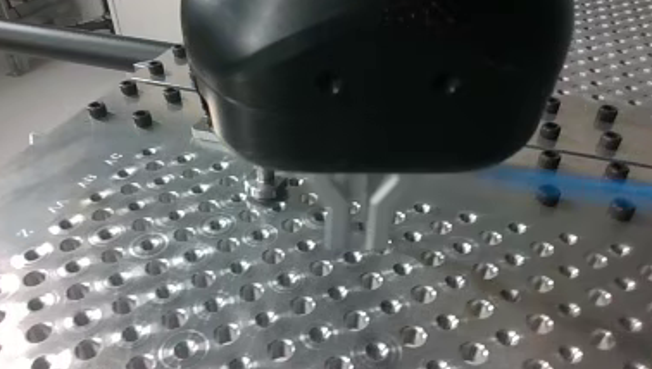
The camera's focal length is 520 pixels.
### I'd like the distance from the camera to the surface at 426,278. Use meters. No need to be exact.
0.20

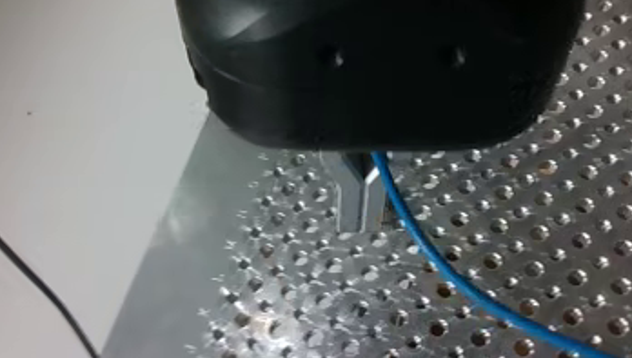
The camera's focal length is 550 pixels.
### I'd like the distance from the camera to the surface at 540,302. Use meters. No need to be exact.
0.27

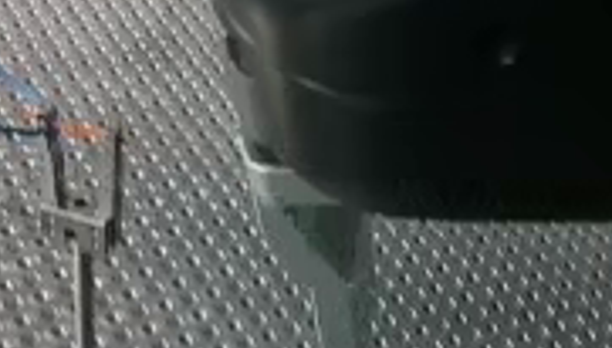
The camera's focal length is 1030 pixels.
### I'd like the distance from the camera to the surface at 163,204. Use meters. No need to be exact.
0.66

